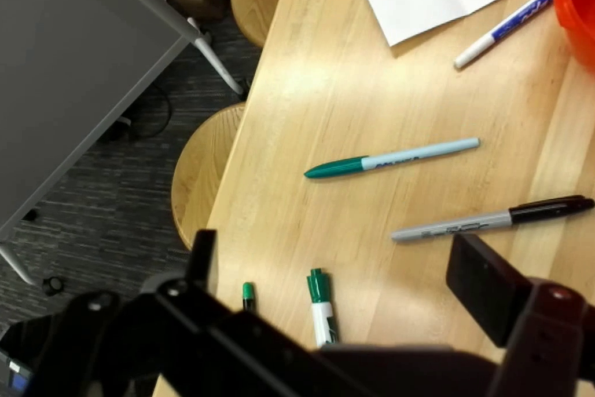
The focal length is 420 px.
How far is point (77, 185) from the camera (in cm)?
196.4
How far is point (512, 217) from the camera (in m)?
0.308
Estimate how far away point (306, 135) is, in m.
0.402
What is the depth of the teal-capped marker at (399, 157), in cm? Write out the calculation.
Actual size ≈ 14.2 cm
Endpoints: (304, 173), (479, 144)
Apparent size = √((479 − 304)² + (173 − 144)²) = 177 px
Distance = focal length × actual size ÷ apparent size = 420 × 14.2 ÷ 177 = 33.7 cm
